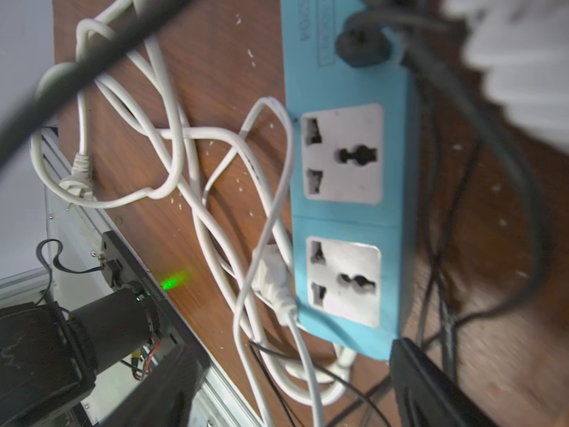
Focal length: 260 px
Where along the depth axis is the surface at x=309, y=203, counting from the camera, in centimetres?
The camera is 11.5 centimetres from the surface at x=309, y=203.
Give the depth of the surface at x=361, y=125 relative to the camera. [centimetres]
I'd estimate 9.6 centimetres.
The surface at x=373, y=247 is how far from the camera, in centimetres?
It's 10.4 centimetres away.
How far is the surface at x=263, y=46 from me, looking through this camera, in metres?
Close to 0.139 metres.
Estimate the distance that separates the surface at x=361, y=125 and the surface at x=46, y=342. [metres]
Around 0.277 metres, point to point.
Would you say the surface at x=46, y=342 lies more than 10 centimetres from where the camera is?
Yes
